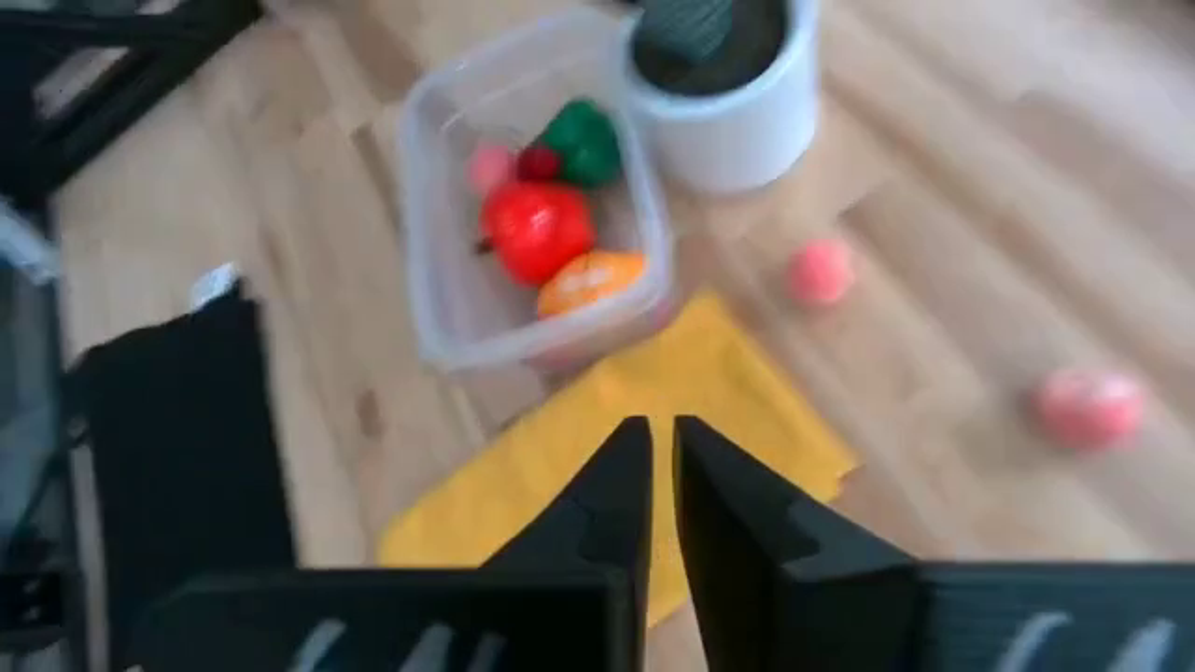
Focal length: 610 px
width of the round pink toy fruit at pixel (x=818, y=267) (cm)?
3.0 cm.
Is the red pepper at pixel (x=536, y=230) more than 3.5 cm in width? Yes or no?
Yes.
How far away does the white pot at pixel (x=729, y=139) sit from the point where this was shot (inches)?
11.4 in.
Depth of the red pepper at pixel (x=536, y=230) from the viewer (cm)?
31.7 cm.
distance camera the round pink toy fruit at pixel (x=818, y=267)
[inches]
11.2 in.
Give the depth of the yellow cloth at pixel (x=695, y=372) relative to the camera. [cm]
30.1 cm.
